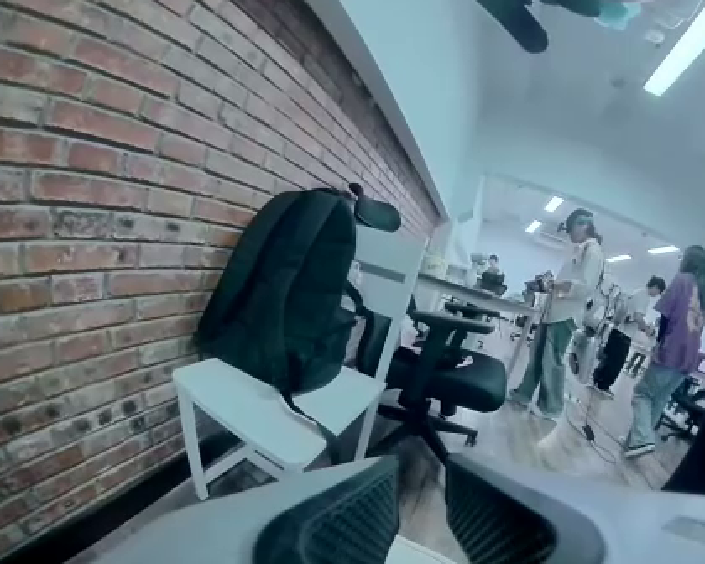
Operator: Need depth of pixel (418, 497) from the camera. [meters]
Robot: 0.669
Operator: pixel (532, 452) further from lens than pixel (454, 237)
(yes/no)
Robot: no
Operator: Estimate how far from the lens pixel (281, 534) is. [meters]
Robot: 0.048
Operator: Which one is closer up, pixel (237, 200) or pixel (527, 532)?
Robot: pixel (527, 532)
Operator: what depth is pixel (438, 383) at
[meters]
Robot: 0.690
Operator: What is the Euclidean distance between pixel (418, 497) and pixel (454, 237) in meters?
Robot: 2.742
